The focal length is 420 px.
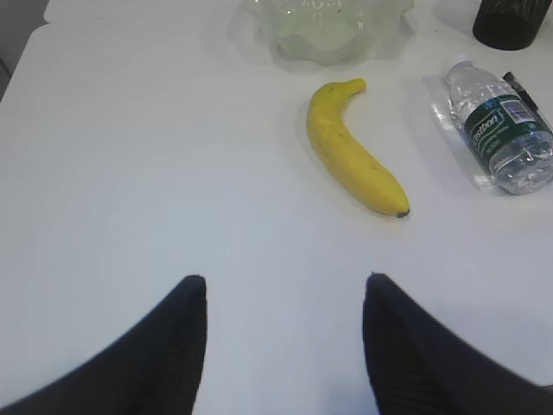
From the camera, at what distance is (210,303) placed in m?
0.356

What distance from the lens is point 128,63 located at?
56.9 cm

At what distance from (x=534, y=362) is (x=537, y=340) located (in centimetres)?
1.9

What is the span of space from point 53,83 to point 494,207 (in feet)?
1.758

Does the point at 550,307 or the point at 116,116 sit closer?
the point at 550,307

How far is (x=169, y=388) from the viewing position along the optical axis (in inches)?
3.41

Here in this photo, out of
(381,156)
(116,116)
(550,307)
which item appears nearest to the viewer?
(550,307)

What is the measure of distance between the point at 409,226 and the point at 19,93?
49.3 centimetres

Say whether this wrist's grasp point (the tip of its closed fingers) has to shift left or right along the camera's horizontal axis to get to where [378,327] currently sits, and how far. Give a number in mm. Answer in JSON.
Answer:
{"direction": "right", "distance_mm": 22}

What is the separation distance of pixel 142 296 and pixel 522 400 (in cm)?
34.0

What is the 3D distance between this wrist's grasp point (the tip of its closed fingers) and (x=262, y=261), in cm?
26.0

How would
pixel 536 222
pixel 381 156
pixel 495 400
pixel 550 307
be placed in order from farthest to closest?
1. pixel 381 156
2. pixel 536 222
3. pixel 550 307
4. pixel 495 400

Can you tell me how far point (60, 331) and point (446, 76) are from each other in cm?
48.3

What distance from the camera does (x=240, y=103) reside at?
20.16 inches

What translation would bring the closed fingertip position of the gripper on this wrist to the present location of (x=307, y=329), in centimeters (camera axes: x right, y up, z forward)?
(2.2, -7.7, 21.9)

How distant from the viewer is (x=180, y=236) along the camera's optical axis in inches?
15.69

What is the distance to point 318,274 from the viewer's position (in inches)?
14.51

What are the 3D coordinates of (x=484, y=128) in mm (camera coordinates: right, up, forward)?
(200, 63, 413)

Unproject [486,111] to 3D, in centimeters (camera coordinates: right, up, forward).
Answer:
(20.4, 8.0, 41.5)

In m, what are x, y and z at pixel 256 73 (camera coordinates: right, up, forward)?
(-0.026, 0.155, 0.547)

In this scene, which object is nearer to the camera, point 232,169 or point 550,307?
point 550,307

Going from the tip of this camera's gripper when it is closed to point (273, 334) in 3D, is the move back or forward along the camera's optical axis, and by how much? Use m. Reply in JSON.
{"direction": "forward", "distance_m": 0.218}

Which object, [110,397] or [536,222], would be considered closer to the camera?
[110,397]

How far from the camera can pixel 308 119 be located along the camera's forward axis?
0.455 m

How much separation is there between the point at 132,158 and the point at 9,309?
182 mm

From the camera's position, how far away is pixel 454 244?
0.383 metres

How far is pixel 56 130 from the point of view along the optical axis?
1.619 feet
